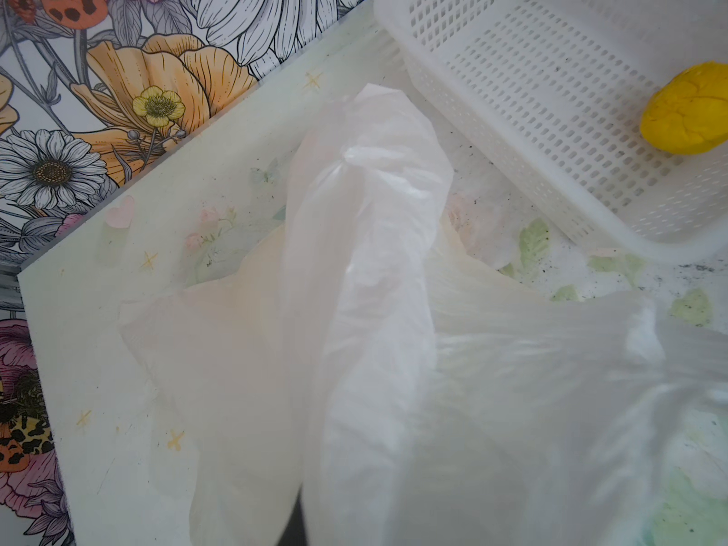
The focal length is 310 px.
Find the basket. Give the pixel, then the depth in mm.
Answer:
(526, 118), 363 mm

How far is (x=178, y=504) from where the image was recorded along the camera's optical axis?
32.6 centimetres

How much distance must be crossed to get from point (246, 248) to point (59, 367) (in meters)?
0.30

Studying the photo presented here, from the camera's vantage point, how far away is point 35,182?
379 mm

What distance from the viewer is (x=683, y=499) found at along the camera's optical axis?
0.28 meters

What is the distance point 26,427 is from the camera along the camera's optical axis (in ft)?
1.26

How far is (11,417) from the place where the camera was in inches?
14.72

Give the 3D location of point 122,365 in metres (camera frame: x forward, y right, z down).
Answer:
(0.370, -0.310, 0.110)

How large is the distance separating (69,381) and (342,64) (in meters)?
0.55

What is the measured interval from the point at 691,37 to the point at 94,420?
2.483 ft

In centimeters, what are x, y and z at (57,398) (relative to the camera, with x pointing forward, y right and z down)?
(37.0, -39.9, 15.3)

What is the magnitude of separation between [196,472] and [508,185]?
0.46m

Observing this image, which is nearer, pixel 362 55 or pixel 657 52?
pixel 657 52

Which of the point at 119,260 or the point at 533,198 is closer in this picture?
the point at 533,198

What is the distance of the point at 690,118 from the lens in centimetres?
29.9

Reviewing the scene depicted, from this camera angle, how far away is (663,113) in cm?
30.9

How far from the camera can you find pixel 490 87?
0.38 meters

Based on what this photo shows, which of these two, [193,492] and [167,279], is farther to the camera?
[167,279]
